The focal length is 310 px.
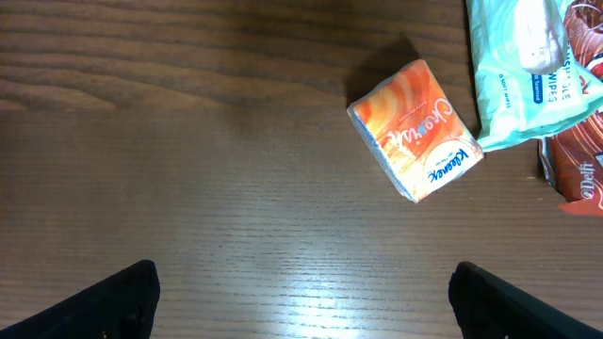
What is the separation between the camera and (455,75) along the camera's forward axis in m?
0.206

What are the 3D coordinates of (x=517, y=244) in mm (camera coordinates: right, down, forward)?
(158, 55, 224)

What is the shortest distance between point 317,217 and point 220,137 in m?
0.088

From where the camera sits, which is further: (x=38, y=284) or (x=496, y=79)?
(x=38, y=284)

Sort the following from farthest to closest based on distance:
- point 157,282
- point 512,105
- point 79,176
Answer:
point 79,176 → point 512,105 → point 157,282

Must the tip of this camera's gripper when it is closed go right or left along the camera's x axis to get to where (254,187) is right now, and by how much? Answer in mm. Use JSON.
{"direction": "left", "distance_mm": 34}

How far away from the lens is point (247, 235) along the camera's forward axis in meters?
0.219

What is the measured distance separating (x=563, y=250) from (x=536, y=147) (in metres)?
0.082

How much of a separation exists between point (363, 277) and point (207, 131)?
0.500ft

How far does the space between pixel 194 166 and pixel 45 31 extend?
128mm

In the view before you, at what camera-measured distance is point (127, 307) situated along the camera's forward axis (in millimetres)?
80

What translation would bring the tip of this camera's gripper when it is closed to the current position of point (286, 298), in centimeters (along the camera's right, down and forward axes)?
(-1.2, 6.1, 13.1)

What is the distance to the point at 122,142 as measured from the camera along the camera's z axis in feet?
0.681

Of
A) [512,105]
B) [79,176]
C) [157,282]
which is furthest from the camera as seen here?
[79,176]

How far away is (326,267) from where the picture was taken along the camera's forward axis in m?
0.223

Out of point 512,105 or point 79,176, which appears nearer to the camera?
point 512,105

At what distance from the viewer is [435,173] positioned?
0.184 metres

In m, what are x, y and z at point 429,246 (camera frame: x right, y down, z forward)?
(0.091, 0.056, 0.223)

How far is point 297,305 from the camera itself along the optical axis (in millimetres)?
227

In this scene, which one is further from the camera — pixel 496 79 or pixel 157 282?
pixel 496 79

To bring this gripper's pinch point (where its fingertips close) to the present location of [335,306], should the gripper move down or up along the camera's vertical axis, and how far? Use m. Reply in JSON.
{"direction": "down", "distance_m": 0.068}

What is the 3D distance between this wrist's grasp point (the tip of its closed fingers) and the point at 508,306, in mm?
54

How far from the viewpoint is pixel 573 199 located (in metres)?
0.187

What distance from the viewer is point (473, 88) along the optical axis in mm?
207

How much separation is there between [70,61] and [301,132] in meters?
0.160

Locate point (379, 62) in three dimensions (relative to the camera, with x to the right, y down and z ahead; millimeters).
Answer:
(50, -72, 204)

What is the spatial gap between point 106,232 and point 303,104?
0.166m
